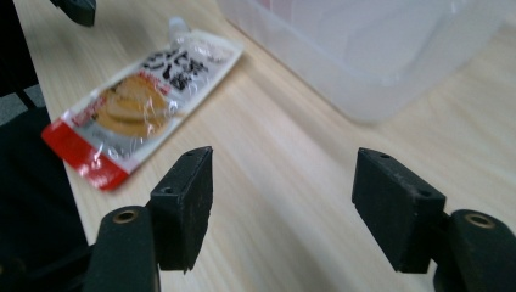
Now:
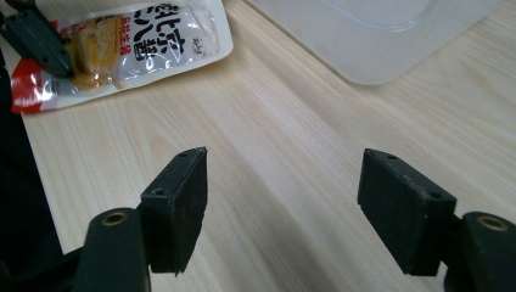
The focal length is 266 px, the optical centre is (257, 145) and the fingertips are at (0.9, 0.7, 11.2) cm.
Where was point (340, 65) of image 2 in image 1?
[340, 103]
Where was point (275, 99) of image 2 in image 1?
[283, 133]
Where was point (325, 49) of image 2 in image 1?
[327, 89]
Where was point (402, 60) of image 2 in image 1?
[394, 102]
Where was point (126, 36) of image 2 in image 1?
[156, 80]
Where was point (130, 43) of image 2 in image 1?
[164, 82]
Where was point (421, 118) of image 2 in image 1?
[413, 152]
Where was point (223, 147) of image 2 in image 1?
[235, 174]
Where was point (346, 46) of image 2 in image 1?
[345, 90]
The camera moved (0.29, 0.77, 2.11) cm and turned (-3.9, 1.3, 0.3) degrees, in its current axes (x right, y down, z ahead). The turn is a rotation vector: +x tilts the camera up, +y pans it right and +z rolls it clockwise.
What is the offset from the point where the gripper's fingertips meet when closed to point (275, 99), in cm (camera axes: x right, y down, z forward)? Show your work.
In image 1: (283, 133)
Lens distortion: small
Corrected for the turn = (283, 133) rotated by (3.9, -1.3, -0.3) degrees = (277, 115)
Parallax in y = 115 − 99 = 16 px
Pixels from centre = 115 − 145 = -30 px
Depth = (focal length × move down − pixels from centre × move ahead) / parallax = (266 × 0.77 − (-30) × 2.11) / 16 = (204.82 − (-63.3)) / 16 = 268.12 / 16 = 16.8 cm
Right of the camera = (x − centre x) × depth / focal length = (275 − 257) × 16.8 / 266 = 1.1 cm
Down from the camera = (y − centre y) × depth / focal length = (99 − 145) × 16.8 / 266 = -2.9 cm
From the fingertips = (right, down, depth) − fingertips = (1.1, -2.9, 16.8) − (0.9, 0.7, 11.2) = (0.2, -3.6, 5.6) cm
Between the fingers? no
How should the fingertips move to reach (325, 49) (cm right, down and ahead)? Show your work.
In image 1: (327, 89)
Lens distortion: small
Corrected for the turn = (327, 89) rotated by (3.9, -1.3, -0.3) degrees = (321, 70)
Parallax in y = 70 − 49 = 21 px
Pixels from centre = 70 − 145 = -75 px
Depth = (focal length × move down − pixels from centre × move ahead) / parallax = (266 × 0.77 − (-75) × 2.11) / 21 = (204.82 − (-158.25)) / 21 = 363.07 / 21 = 17.3 cm
Right of the camera = (x − centre x) × depth / focal length = (325 − 257) × 17.3 / 266 = 4.4 cm
Down from the camera = (y − centre y) × depth / focal length = (49 − 145) × 17.3 / 266 = -6.2 cm
From the fingertips = (right, down, depth) − fingertips = (4.4, -6.2, 17.3) − (0.9, 0.7, 11.2) = (3.5, -6.9, 6.1) cm
Between the fingers? no
